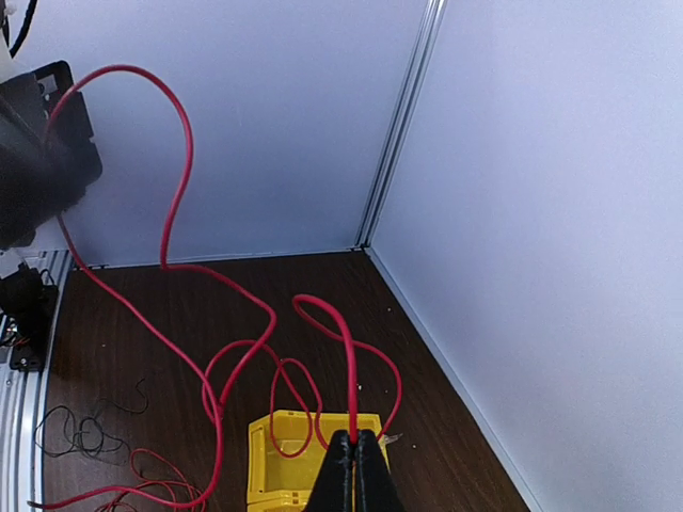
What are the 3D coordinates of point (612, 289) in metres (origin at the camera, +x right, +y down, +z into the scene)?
(0.349, 0.047, 0.387)

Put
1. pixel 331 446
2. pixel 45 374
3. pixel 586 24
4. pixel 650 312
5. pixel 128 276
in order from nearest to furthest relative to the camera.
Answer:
pixel 331 446 < pixel 650 312 < pixel 586 24 < pixel 45 374 < pixel 128 276

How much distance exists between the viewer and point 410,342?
701 millimetres

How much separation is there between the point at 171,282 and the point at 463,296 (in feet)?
1.874

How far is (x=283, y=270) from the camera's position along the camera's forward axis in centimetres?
78.0

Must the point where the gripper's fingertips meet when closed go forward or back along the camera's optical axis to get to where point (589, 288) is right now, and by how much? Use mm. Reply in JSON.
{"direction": "forward", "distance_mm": 327}

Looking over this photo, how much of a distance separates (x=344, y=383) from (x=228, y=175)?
0.465 m

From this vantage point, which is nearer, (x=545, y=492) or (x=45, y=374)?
(x=45, y=374)

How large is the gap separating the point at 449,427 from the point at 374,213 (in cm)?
54.2

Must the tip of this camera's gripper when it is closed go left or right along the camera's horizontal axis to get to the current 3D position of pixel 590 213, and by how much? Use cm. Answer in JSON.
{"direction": "right", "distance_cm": 32.7}

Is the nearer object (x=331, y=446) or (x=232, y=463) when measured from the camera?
(x=331, y=446)

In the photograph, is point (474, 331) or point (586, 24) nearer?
point (586, 24)

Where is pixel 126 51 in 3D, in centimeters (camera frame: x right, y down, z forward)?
(-37.4, -34.3, 46.9)

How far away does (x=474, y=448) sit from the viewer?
530mm

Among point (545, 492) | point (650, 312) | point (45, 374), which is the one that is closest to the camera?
point (650, 312)

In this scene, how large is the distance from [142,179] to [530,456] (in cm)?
87.9

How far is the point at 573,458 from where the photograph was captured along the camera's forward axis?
41.7cm

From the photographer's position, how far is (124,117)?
21.27 inches

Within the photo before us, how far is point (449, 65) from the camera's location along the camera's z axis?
62.7 centimetres

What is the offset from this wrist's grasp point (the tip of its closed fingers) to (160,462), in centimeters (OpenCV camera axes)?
(-26.0, 23.5, 30.6)

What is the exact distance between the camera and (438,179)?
69.6 cm

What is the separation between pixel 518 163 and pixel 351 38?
0.390m

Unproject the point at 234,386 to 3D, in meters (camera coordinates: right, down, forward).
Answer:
(-0.179, 0.212, 0.532)

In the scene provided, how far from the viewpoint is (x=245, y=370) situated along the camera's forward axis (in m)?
0.563

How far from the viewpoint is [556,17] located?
398 millimetres

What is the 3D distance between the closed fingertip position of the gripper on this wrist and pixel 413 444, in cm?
50.8

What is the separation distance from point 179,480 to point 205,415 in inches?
4.41
